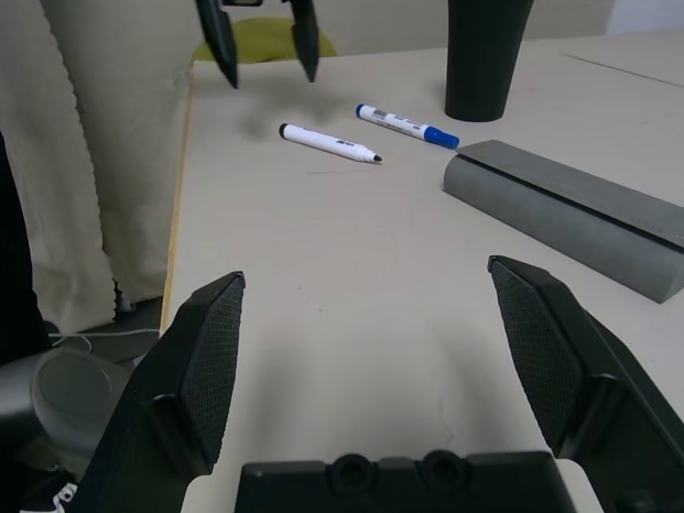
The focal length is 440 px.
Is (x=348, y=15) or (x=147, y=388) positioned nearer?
(x=147, y=388)

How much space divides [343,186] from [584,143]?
218 millimetres

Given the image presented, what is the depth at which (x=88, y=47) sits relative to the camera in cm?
90.0

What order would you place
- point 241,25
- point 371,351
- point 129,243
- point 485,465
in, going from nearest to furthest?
point 485,465 < point 371,351 < point 241,25 < point 129,243

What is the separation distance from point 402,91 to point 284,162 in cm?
23.3

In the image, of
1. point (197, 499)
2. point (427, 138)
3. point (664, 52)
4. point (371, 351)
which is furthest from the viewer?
point (664, 52)

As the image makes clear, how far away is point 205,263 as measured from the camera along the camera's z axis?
0.232 m

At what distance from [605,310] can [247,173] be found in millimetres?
243

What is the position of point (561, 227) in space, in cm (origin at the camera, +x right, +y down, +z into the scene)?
(12.0, -1.6, 23.7)

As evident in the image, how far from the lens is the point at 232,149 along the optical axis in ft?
1.167

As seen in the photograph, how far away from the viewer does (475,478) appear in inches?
2.59

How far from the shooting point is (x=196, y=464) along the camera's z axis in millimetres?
89

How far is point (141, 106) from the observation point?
3.331ft

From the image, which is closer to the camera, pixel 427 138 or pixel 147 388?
pixel 147 388

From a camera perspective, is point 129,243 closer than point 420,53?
No

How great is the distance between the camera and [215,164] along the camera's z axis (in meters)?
0.331

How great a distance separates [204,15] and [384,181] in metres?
0.172

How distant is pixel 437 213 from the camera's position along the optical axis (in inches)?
11.03

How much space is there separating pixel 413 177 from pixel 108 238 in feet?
3.645

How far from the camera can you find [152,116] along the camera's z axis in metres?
1.039

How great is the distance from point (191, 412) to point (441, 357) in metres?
0.127

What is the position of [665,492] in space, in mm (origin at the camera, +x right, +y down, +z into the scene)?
(51, 37, 69)

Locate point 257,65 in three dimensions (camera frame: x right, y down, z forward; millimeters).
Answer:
(-117, -265, 596)
